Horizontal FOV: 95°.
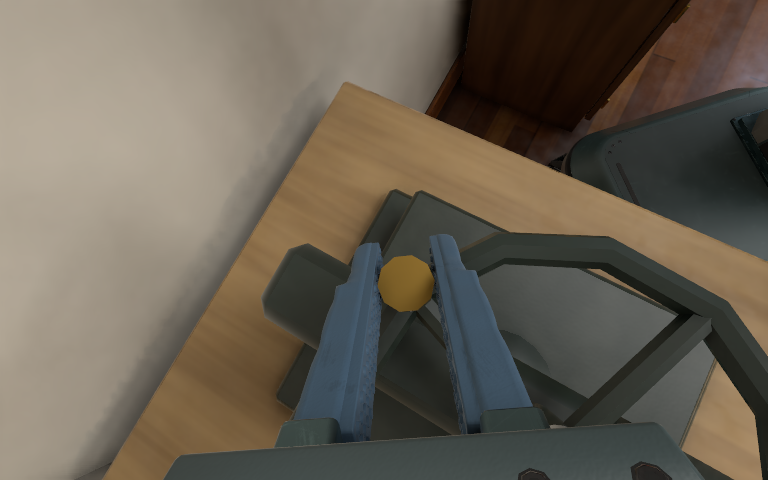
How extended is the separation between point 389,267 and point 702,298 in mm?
148

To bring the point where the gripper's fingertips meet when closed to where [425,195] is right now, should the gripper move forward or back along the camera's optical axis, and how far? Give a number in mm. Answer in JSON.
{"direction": "forward", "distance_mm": 190}

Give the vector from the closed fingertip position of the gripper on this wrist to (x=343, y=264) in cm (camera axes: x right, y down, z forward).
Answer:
(-3.9, 1.0, 7.9)

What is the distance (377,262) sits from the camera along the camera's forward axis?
150 millimetres

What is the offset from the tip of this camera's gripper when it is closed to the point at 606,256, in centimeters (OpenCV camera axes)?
(9.8, 0.1, 0.5)

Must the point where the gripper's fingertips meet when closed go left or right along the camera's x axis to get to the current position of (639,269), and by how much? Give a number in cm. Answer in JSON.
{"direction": "right", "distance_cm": 11.2}

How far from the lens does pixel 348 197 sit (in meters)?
0.46

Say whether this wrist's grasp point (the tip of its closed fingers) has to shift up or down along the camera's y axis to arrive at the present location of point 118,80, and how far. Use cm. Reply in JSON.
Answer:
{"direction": "up", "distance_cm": 13.4}

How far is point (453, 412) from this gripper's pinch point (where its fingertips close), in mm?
110

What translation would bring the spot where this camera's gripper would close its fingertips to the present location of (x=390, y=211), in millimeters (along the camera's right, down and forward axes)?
(-3, -41, 250)

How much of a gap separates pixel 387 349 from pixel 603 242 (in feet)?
0.39

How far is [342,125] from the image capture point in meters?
0.48

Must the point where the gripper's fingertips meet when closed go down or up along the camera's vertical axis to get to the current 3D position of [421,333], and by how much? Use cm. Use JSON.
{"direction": "down", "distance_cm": 5.2}

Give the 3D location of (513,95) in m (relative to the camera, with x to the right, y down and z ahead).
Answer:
(0.413, -0.461, 1.128)

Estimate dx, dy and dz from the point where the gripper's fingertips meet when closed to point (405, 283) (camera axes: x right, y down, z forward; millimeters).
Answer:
(-2, 10, -33)

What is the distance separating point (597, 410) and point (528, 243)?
0.08m

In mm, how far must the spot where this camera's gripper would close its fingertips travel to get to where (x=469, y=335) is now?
77

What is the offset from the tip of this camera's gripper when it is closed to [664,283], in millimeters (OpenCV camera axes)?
(122, 13, -1)

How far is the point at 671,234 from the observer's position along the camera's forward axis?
15.66 inches

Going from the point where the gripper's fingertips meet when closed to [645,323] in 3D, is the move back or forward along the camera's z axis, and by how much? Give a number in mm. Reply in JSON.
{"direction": "forward", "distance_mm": 142}
